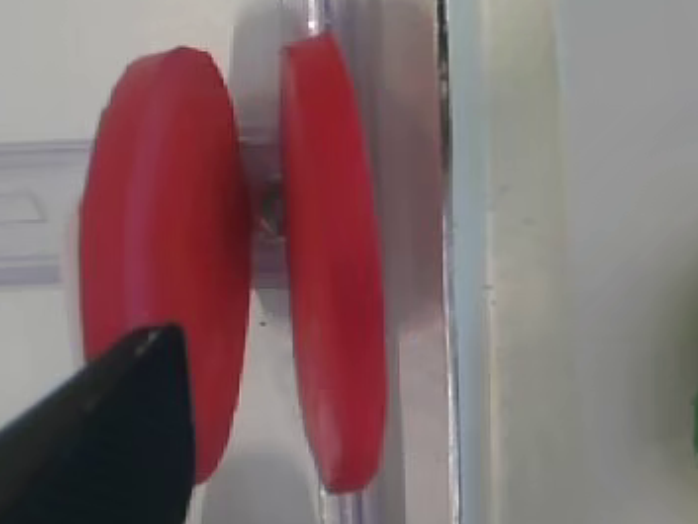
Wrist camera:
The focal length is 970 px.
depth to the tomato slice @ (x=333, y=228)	14.7 centimetres
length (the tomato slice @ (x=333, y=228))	7.7 centimetres
